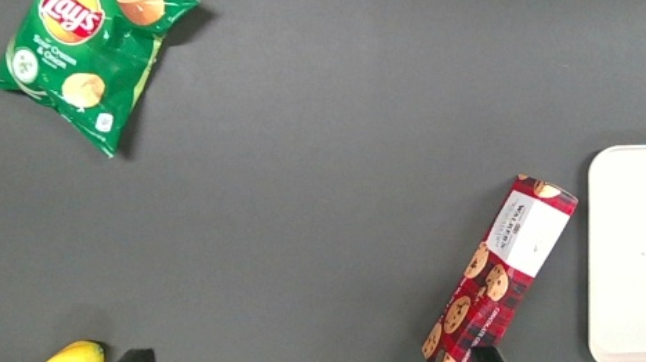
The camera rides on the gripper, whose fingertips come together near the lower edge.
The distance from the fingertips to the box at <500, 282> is 41 cm.
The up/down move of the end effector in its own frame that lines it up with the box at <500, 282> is 11 cm down.
